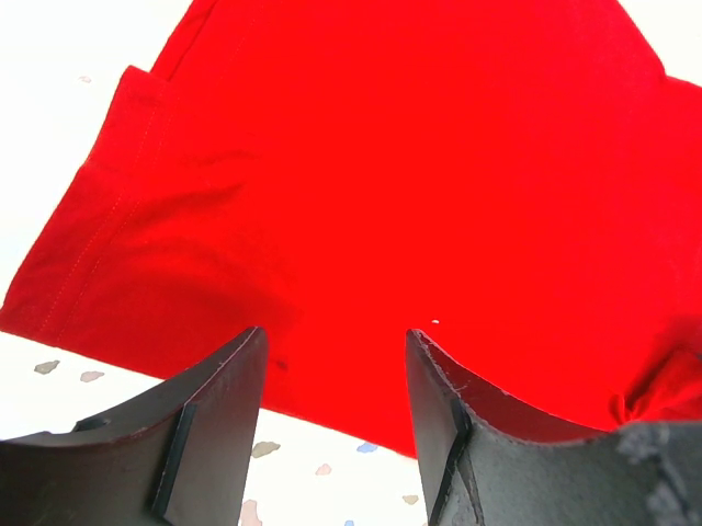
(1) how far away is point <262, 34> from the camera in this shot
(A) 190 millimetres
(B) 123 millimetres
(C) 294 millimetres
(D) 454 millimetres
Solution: (A)
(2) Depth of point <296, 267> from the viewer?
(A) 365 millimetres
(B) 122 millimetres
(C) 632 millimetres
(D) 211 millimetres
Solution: (D)
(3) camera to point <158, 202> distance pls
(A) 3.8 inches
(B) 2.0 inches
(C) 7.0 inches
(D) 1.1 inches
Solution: (C)
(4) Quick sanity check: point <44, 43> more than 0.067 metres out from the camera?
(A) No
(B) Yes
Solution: (B)
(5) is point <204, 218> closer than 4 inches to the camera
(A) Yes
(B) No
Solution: (B)
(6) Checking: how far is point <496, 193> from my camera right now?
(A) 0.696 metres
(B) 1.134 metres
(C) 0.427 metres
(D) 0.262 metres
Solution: (D)
